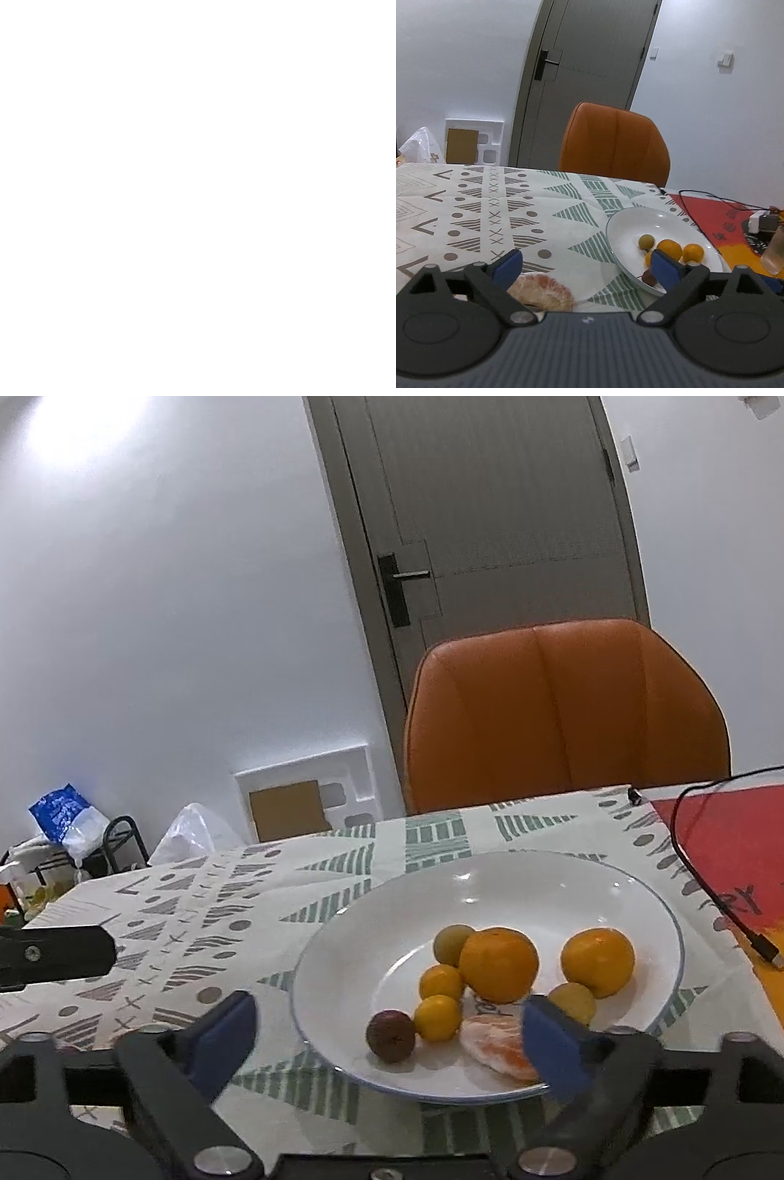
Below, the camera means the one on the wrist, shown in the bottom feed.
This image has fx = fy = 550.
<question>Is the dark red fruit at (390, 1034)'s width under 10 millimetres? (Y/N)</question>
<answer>N</answer>
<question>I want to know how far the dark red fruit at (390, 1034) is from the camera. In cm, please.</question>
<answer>26 centimetres</answer>
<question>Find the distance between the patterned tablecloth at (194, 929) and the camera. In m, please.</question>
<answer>0.45 metres</answer>
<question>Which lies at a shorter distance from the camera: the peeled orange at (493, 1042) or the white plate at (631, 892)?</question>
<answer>The peeled orange</answer>
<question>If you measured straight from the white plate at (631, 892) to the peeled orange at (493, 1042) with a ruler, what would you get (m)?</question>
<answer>0.13 metres</answer>
